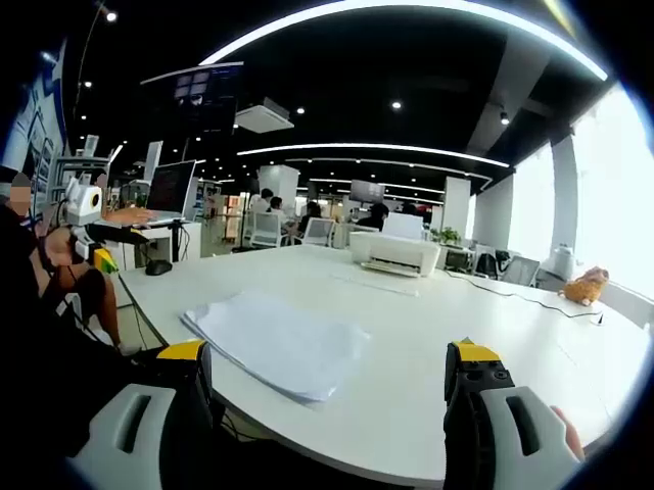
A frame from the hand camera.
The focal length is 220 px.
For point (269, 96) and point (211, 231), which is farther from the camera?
It's point (211, 231).
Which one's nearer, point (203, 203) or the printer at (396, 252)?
The printer at (396, 252) is in front.
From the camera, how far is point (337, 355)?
Looks like 0.30 m.
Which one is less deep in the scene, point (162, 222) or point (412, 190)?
Going with point (162, 222).
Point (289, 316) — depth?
That's 0.41 m.
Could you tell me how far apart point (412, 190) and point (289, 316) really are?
It's about 5.48 m.
